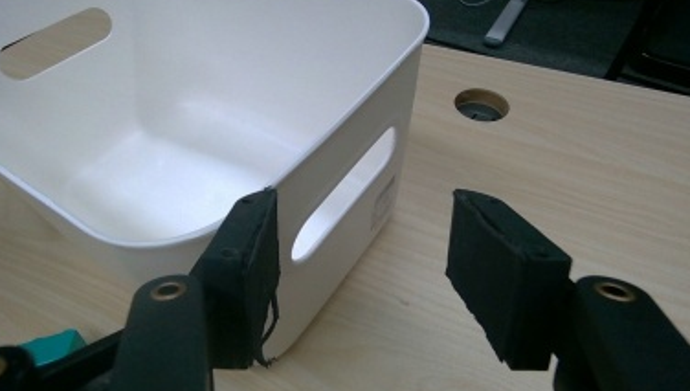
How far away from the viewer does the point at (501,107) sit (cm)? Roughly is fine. The point at (501,107) sits about 39 cm away.
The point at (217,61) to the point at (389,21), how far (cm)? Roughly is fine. 16 cm
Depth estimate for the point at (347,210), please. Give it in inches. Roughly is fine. Its depth is about 8 in.
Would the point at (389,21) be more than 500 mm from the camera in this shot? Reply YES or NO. NO
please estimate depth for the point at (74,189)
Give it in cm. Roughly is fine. That's 30 cm.
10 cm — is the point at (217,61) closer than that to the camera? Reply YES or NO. NO
